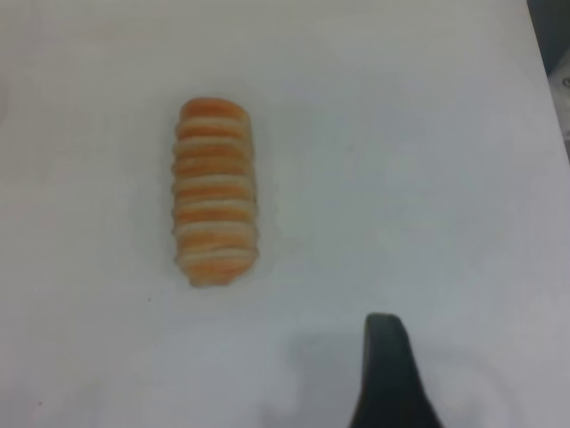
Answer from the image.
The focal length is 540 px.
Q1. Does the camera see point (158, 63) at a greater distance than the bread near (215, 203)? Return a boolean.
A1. true

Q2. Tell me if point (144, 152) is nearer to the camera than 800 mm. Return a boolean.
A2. true

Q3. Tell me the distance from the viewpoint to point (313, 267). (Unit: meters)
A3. 0.425 m

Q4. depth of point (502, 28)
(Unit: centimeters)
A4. 49.6 cm

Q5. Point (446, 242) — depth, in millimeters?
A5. 438 mm

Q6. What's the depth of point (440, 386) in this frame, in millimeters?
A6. 407 mm

